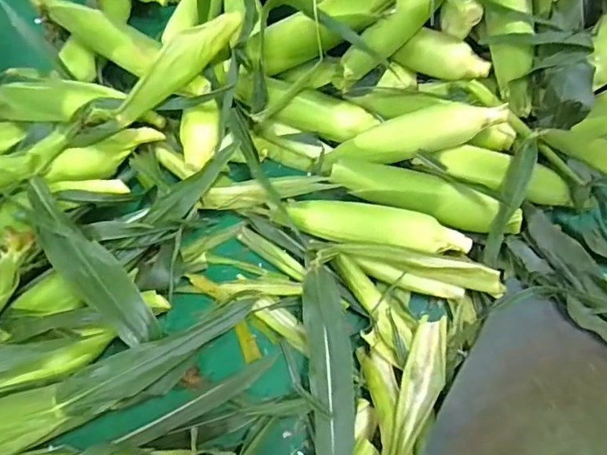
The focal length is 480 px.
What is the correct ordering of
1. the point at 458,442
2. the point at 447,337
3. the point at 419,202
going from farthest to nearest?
the point at 419,202, the point at 447,337, the point at 458,442

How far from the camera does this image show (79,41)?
2.262 ft

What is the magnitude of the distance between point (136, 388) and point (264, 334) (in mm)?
147

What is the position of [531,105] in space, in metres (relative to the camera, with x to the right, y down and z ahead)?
(0.288, -0.154, 0.591)

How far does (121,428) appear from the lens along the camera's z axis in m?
0.542

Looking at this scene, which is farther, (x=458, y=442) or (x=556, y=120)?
(x=556, y=120)

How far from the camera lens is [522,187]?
21.28 inches

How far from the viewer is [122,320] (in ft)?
1.712

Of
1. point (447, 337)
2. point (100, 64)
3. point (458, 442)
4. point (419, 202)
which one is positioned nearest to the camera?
point (458, 442)

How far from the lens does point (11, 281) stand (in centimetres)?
52.0

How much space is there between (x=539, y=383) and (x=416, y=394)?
132mm

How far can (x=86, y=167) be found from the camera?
0.623 meters

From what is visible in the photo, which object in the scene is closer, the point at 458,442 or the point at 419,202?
the point at 458,442

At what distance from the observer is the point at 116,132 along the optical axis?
59.8cm

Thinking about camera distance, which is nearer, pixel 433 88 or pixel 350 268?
pixel 350 268

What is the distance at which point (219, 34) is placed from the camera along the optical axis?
0.617 meters

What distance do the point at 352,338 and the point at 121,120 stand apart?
1.242ft

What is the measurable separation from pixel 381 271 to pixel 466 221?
0.120 meters

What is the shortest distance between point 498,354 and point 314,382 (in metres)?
0.202

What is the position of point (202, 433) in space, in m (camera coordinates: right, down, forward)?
(-0.107, 0.219, 0.517)

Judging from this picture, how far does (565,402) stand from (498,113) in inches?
12.87

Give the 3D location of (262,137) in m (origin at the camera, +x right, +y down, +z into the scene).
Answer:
(-0.057, -0.128, 0.685)

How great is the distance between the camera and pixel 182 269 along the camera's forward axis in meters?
0.603
